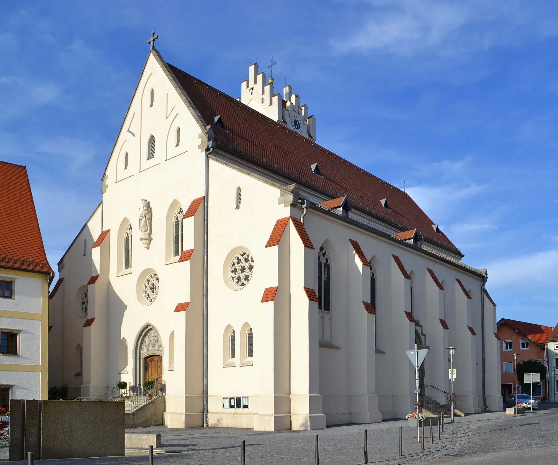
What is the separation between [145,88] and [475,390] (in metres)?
26.7

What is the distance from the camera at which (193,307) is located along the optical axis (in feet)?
93.8

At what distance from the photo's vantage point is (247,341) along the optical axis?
2786cm

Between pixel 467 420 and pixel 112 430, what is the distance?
66.3 feet

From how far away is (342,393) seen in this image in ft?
95.1

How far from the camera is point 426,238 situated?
153ft

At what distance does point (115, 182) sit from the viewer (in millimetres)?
35812

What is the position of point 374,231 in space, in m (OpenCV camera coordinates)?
(4.81, -0.03, 32.97)

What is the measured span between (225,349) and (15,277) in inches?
398

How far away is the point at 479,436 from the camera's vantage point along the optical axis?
2159 centimetres

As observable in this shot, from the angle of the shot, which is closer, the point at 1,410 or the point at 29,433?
the point at 29,433

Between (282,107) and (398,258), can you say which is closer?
(398,258)

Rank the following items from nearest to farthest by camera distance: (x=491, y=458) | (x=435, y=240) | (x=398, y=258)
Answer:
(x=491, y=458), (x=398, y=258), (x=435, y=240)

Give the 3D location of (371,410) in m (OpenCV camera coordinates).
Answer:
(4.11, 7.87, 29.09)

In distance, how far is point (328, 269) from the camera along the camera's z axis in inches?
1178

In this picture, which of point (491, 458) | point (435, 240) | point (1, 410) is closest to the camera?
point (491, 458)

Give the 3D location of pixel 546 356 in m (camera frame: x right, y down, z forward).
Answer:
(29.18, 13.60, 71.75)

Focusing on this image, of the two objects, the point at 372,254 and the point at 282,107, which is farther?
the point at 282,107

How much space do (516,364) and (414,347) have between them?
44998mm

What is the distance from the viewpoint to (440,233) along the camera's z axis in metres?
52.6

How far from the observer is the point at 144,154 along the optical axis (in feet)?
113

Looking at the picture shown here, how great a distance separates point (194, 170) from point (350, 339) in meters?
10.7

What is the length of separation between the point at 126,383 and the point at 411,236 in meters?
18.2
